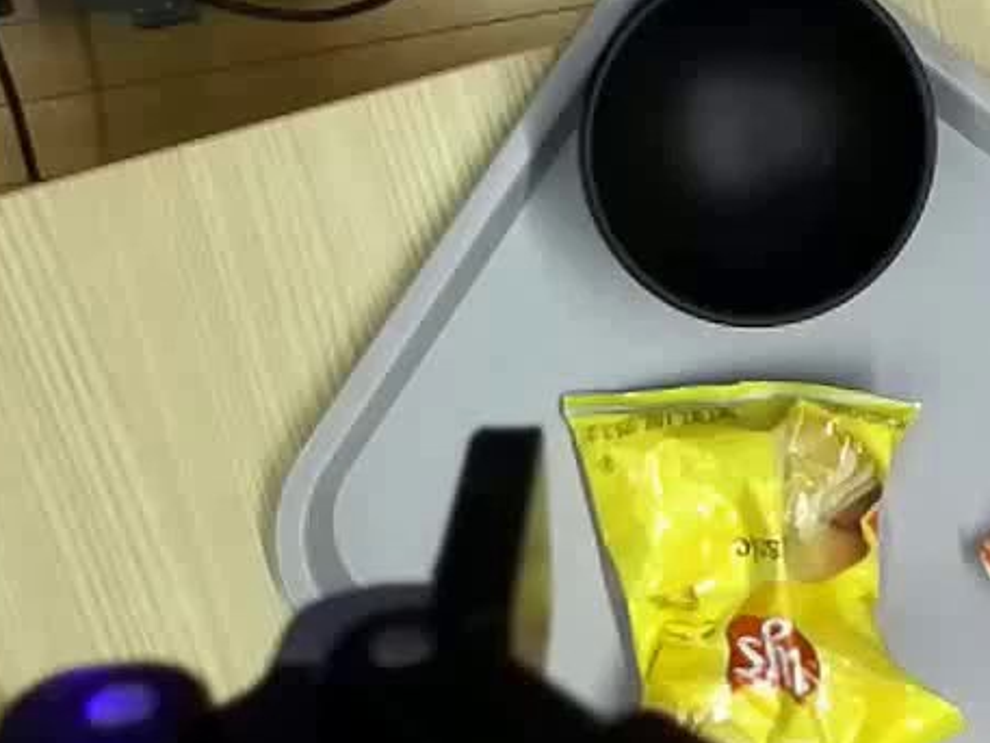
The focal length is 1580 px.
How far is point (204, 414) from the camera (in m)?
0.559
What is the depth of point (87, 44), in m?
1.220
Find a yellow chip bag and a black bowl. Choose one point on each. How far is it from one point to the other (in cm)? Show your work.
Yellow chip bag: pixel (735, 468), depth ~ 56.7 cm
Black bowl: pixel (754, 139), depth ~ 57.5 cm
Gap across the image ~ 11.9 cm
Depth gap = 57.5 - 56.7 = 0.8 cm
Straight-line distance = sqrt(gap across the image**2 + depth gap**2) = sqrt(11.9**2 + 0.8**2) = 11.9 cm
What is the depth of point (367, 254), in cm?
56.4
